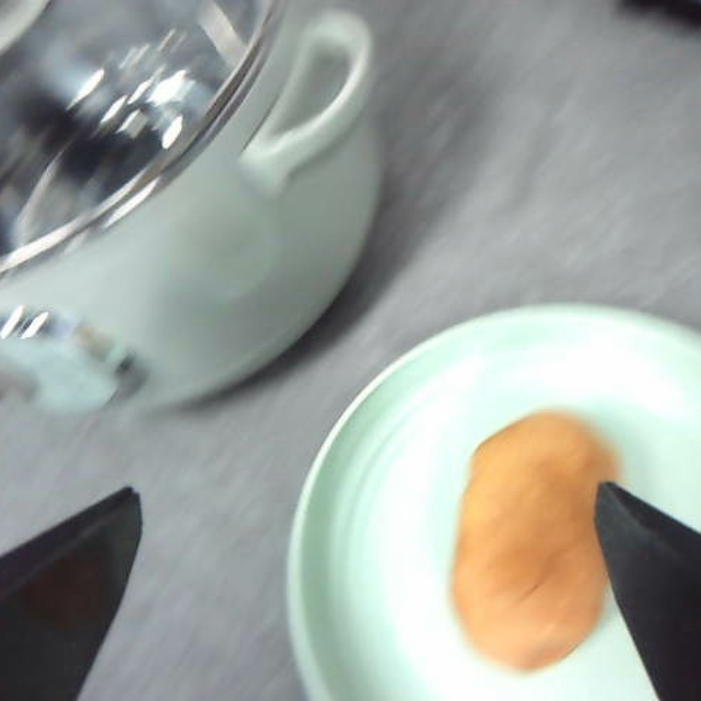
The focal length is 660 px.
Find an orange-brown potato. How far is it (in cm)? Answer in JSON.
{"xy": [529, 570], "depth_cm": 20.6}
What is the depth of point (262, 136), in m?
0.248
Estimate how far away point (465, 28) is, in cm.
41.9
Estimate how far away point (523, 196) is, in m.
0.344
